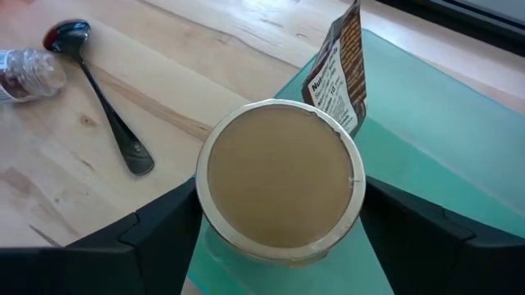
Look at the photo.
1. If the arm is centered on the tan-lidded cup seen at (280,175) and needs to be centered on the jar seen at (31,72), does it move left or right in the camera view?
left
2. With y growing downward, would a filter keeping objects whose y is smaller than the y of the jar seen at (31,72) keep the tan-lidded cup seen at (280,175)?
no
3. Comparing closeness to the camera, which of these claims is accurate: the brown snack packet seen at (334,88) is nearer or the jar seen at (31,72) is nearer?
the brown snack packet is nearer
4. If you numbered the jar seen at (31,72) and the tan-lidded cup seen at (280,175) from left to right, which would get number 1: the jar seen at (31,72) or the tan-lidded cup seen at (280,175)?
the jar
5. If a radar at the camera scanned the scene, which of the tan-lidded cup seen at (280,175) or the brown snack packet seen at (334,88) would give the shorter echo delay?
the tan-lidded cup
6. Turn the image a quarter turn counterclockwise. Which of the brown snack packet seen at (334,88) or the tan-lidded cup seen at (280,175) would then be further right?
the tan-lidded cup
